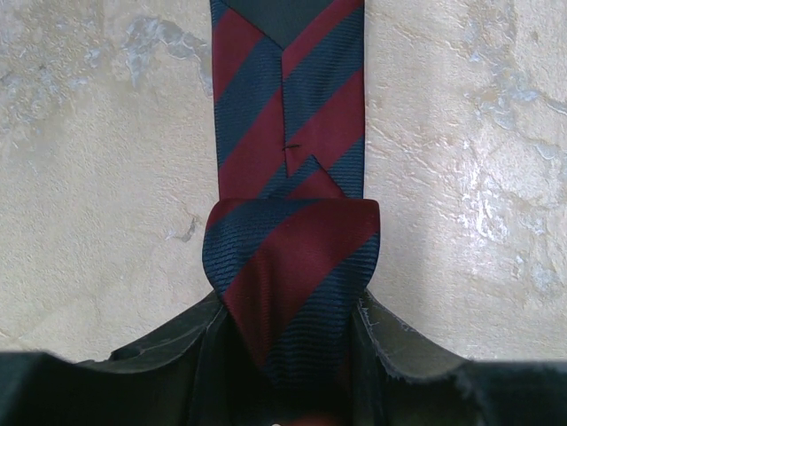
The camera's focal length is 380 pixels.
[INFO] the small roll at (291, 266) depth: 4 in
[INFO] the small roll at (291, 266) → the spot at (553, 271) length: 5 in
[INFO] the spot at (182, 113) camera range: 7 in
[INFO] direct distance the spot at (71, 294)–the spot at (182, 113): 4 in
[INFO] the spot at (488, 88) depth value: 6 in
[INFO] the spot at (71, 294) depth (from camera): 7 in
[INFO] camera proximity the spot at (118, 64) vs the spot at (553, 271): the spot at (553, 271)
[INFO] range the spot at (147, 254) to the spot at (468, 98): 6 in
